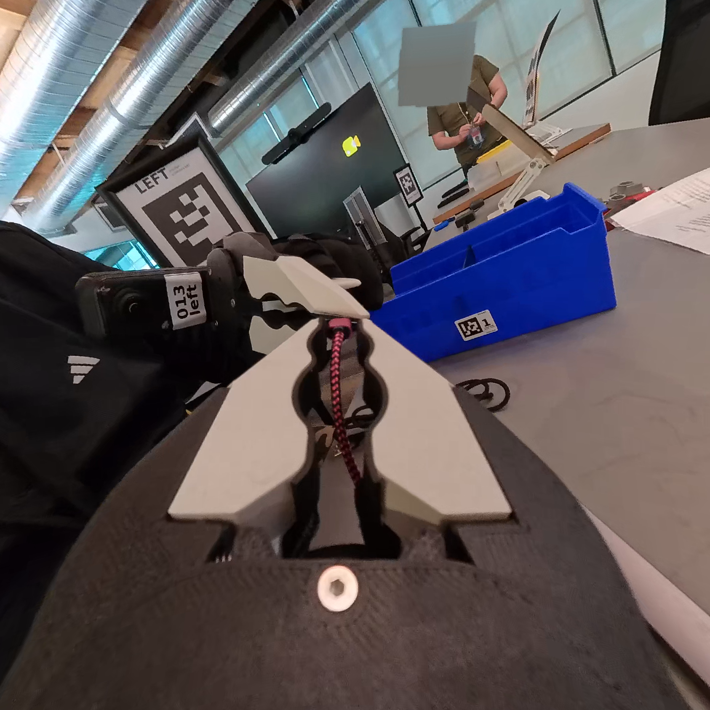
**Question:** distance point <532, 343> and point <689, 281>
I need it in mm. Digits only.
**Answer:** 142

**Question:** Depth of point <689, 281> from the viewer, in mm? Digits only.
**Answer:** 332

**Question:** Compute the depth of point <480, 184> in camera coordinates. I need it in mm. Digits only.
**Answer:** 1762

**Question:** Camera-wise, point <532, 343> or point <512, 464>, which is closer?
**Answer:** point <512, 464>

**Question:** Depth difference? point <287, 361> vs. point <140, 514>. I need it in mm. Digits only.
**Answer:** 42

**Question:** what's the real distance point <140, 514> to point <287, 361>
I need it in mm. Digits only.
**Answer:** 53

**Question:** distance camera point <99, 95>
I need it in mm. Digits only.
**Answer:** 3337

